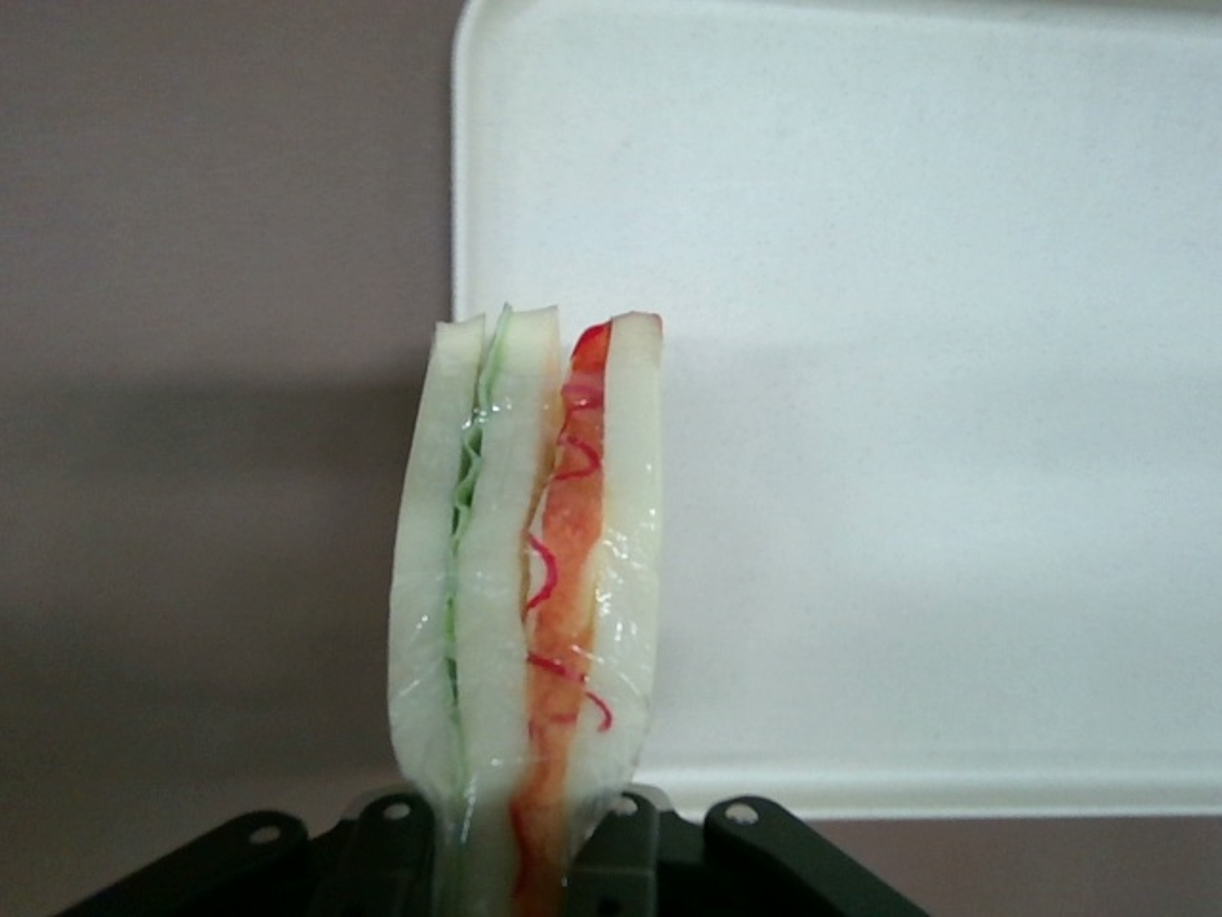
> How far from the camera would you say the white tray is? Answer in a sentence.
The camera is 23 cm from the white tray.
